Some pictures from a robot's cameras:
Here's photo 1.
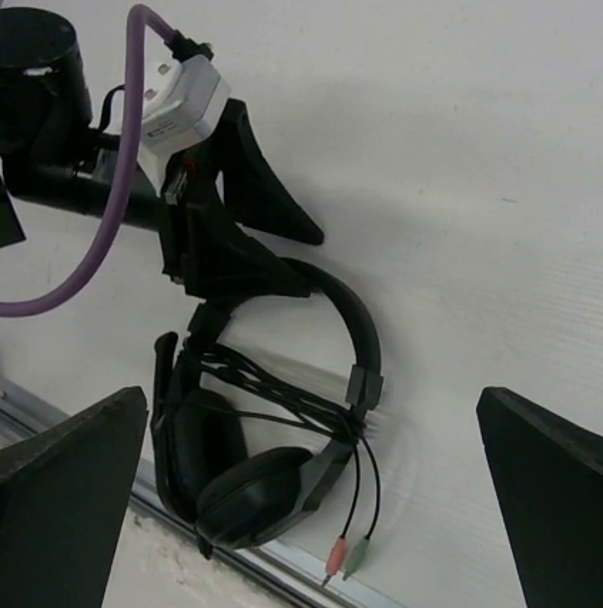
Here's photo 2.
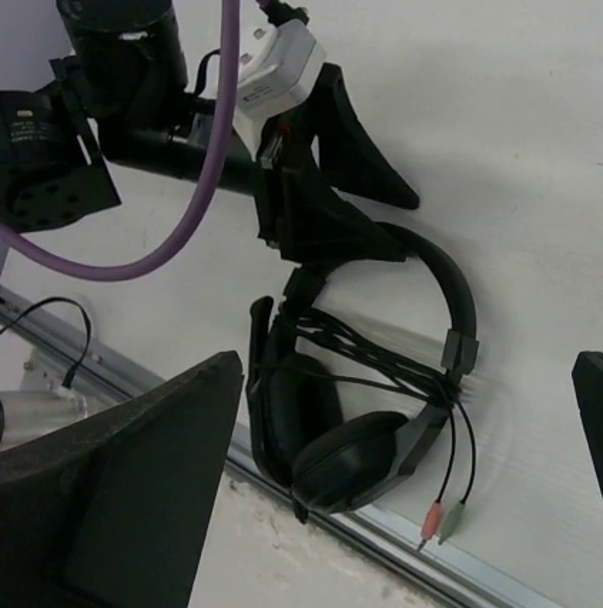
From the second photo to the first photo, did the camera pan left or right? Right
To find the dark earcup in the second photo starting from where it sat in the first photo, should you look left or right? Right
